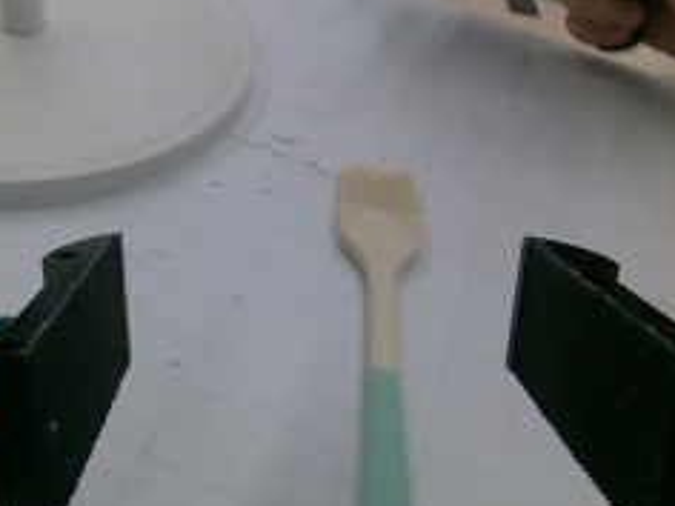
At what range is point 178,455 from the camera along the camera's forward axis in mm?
166

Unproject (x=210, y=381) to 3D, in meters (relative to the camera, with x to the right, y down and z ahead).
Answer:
(-0.039, 0.039, 0.184)

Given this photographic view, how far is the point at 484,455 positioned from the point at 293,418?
0.191 ft

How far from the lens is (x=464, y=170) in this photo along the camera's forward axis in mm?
287

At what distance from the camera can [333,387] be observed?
7.62 inches

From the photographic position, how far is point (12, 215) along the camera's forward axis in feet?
0.680

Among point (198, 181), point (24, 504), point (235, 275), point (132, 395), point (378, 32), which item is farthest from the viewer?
point (378, 32)

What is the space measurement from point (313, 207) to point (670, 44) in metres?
0.246

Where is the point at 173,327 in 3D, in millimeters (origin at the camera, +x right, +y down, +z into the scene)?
(-53, 24, 193)

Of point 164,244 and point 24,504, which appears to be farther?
point 164,244

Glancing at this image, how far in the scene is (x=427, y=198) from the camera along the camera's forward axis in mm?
268

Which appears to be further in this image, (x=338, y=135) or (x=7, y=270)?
(x=338, y=135)

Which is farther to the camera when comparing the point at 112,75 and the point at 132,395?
the point at 112,75

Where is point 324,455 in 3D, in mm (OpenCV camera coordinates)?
(-4, 58, 177)

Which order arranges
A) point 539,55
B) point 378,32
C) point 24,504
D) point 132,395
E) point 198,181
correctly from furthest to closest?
point 539,55
point 378,32
point 198,181
point 132,395
point 24,504

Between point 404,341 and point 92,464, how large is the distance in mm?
106

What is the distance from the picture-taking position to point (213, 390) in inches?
7.17

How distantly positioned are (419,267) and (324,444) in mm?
84

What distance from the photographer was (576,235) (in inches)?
10.78

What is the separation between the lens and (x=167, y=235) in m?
0.219

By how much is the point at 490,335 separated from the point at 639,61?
27.1 cm

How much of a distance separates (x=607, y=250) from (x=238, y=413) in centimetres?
17.4

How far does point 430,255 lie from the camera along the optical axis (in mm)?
244
